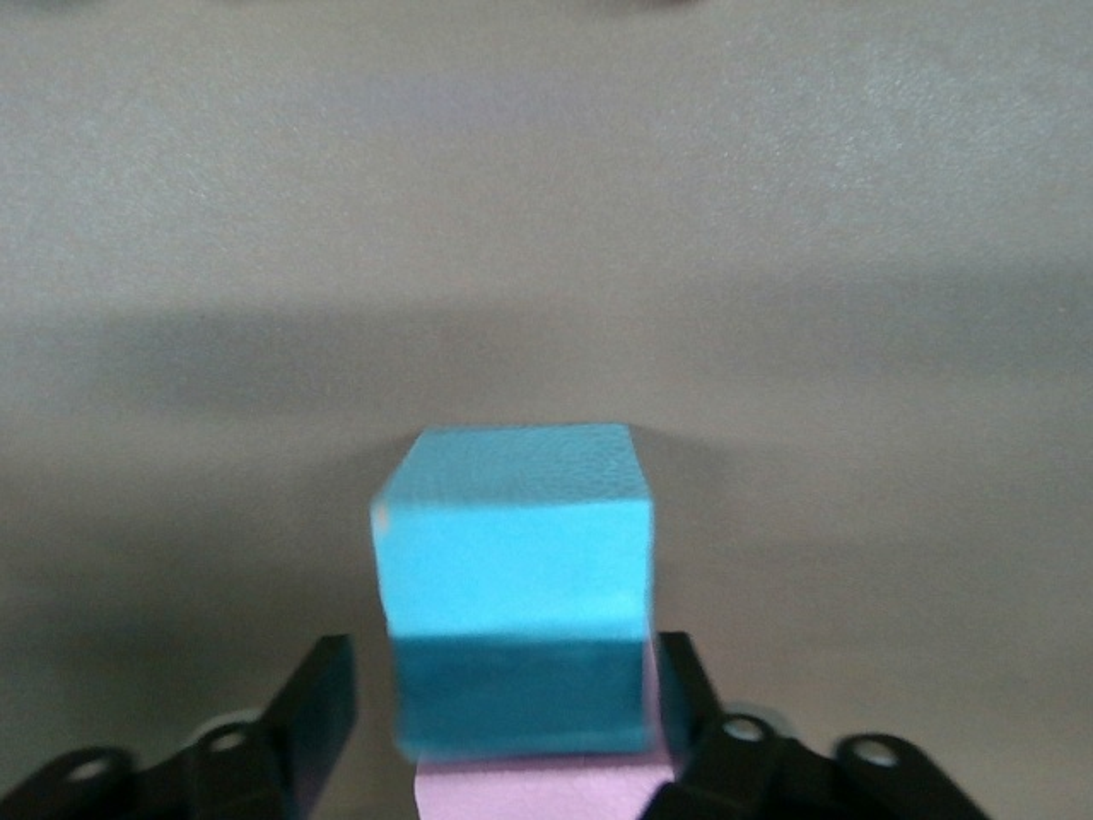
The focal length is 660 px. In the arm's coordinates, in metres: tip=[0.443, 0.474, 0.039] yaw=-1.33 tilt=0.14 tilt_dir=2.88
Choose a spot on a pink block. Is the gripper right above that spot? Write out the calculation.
Pink block: pixel (598, 786)
Where the gripper would land: (507, 653)
Offset right in the picture ≈ 0.023 m
Offset up in the picture ≈ -0.017 m
Picture right, in the arm's axes = (cos(yaw), sin(yaw)) = (cos(-1.33), sin(-1.33)) = (0.238, -0.971)
Picture up, in the arm's axes = (-sin(yaw), cos(yaw)) = (0.971, 0.238)
Move = offset right × picture right + offset up × picture up = 0.023 × (0.238, -0.971) + (-0.017) × (0.971, 0.238) = (-0.011, -0.026) m
Goal = tip + move = (0.443, 0.474) + (-0.011, -0.026) = (0.432, 0.448) m
Length of the move = √((-0.011)² + (-0.026)²) = 0.028 m
Lined up (within 0.02 m)? 0.028 ≥ 0.02, so no
